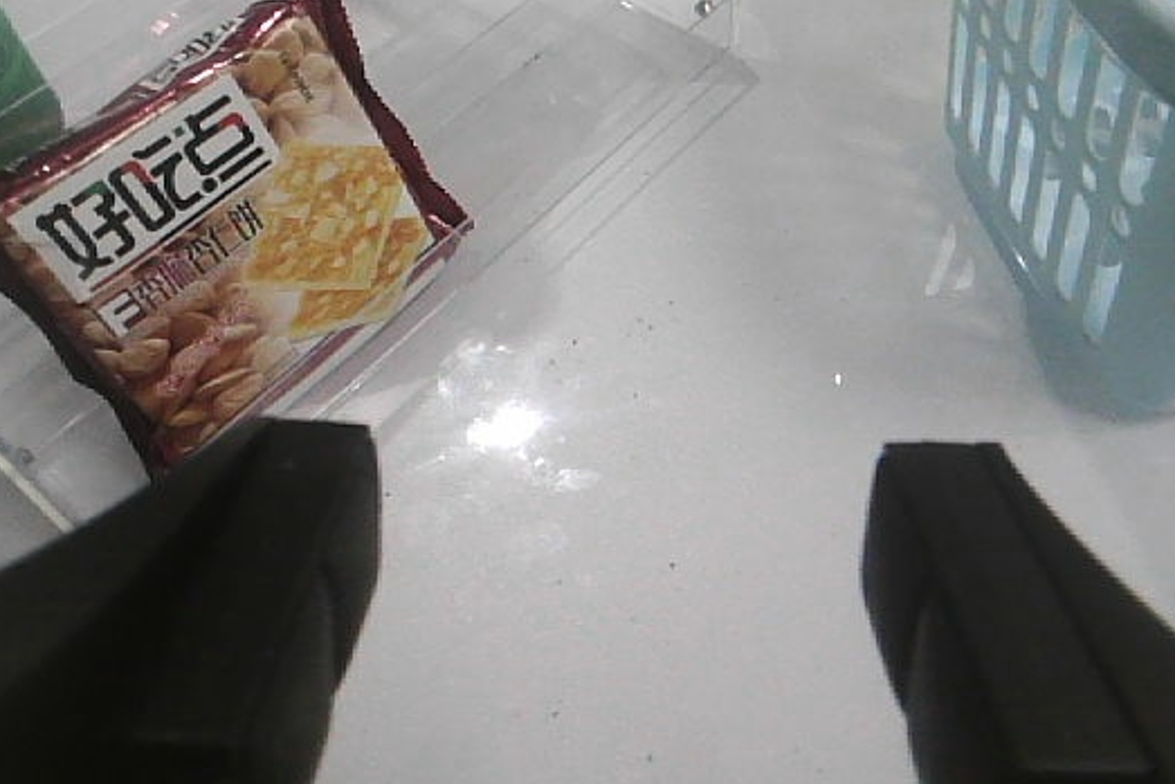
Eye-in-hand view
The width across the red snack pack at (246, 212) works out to 138 mm.
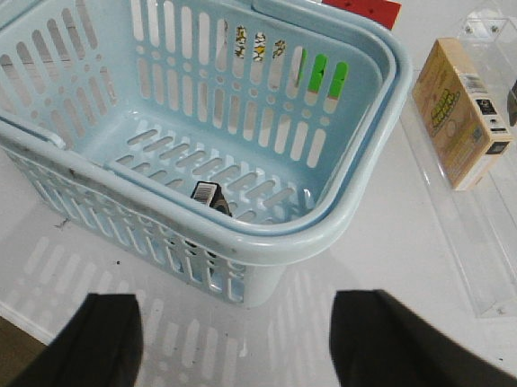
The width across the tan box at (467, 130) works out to 83 mm.
